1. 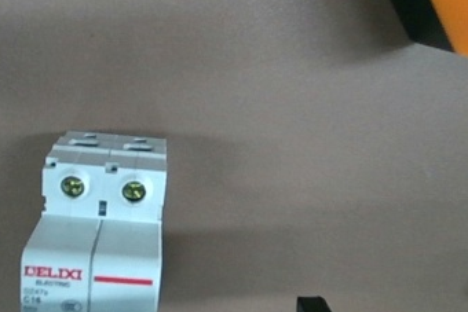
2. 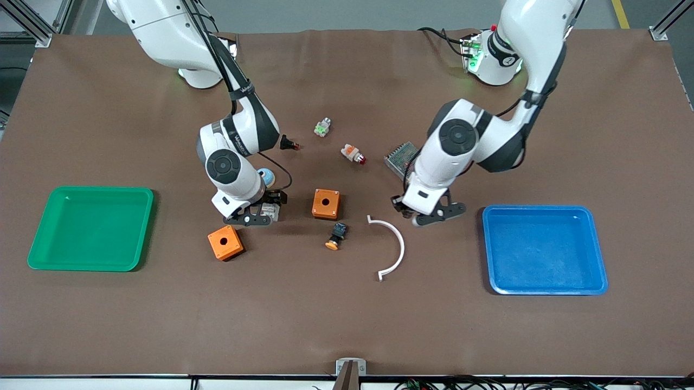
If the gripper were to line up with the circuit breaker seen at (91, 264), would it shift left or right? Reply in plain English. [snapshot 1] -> Relative to the end effector, the circuit breaker seen at (91, 264) falls on the left.
